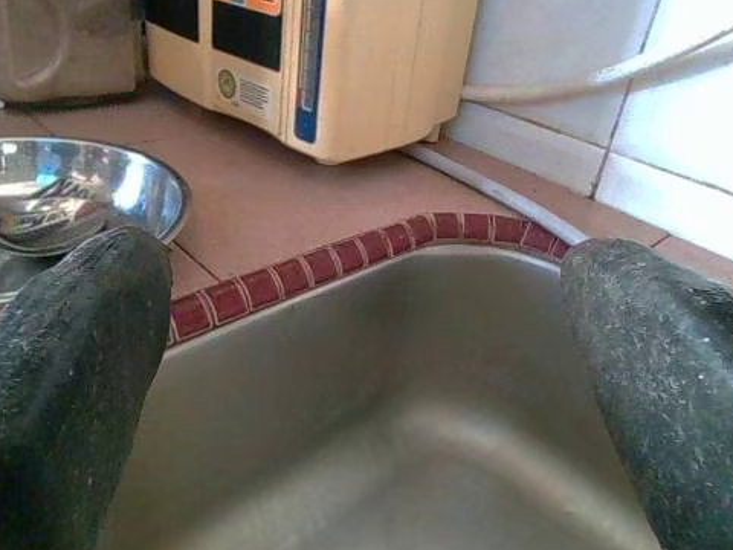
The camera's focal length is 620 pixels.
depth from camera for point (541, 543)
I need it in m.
Its depth is about 0.370 m.
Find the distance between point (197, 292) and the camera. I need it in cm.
That's 27.6 cm.
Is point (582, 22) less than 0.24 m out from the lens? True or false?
False
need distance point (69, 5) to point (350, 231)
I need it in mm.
I'd say 265 mm.
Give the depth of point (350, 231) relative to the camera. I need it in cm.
About 34.4 cm.
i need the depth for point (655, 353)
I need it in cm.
Estimated at 7.6 cm.
